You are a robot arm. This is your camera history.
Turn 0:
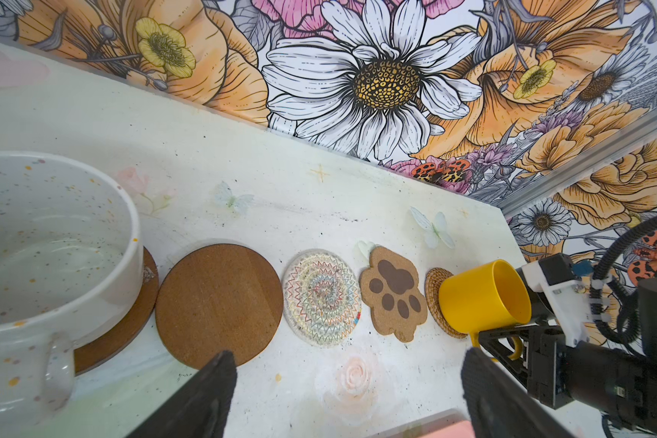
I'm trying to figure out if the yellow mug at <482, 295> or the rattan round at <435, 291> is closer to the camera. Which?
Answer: the yellow mug
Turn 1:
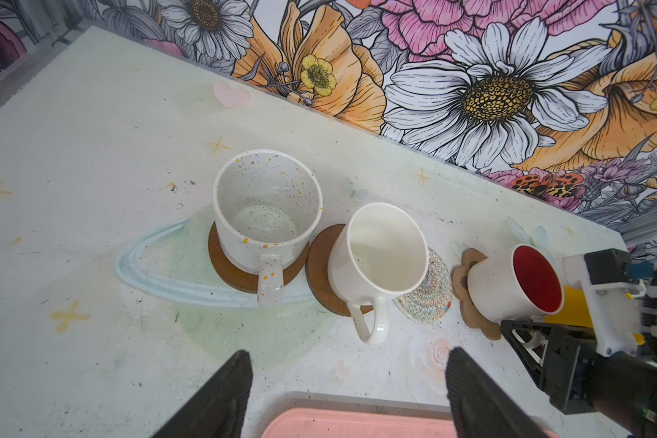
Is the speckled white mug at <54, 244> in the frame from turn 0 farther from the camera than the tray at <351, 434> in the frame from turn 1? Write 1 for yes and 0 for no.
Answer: 0
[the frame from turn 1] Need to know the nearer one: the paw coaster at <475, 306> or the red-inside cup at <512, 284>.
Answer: the red-inside cup
